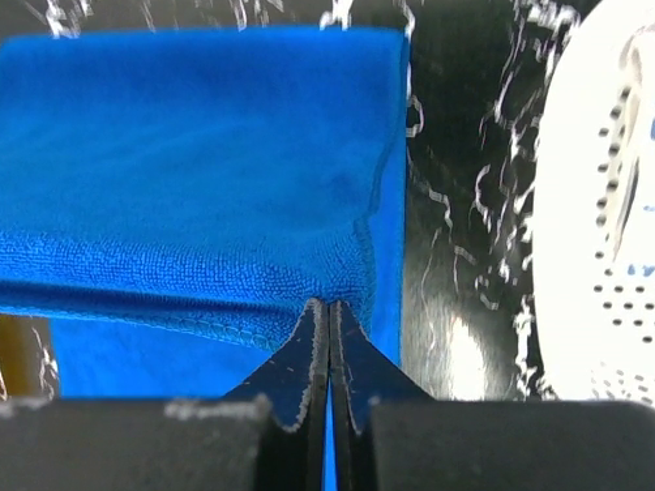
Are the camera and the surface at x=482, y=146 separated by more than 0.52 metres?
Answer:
No
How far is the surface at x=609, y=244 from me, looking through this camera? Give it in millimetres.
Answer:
About 306 millimetres
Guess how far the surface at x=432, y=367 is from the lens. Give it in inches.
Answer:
About 14.0 inches
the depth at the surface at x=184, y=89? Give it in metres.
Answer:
About 0.341 metres
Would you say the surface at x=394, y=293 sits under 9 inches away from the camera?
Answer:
No
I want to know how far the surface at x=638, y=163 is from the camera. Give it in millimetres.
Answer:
About 257 millimetres
